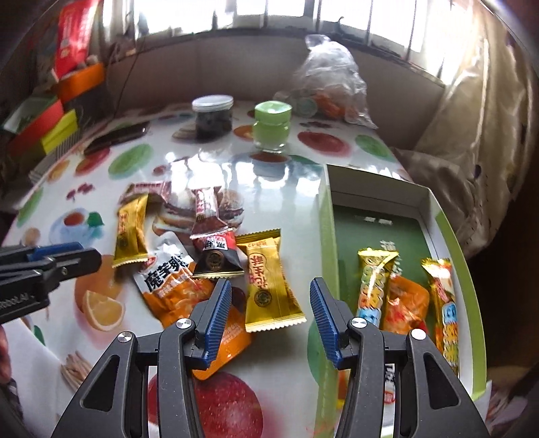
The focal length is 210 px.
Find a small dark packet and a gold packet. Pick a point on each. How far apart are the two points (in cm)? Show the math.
Small dark packet: at (219, 260), depth: about 14.1 cm
Gold packet: at (272, 305), depth: about 13.1 cm
Gap across the image: about 4.6 cm
Depth gap = 14.1 - 13.1 = 1.0 cm
Straight-line distance = sqrt(gap across the image^2 + depth gap^2) = sqrt(4.6^2 + 1.0^2) = 4.7 cm
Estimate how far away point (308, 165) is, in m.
0.27
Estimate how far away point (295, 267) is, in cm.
16.9
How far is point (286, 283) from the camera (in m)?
0.14
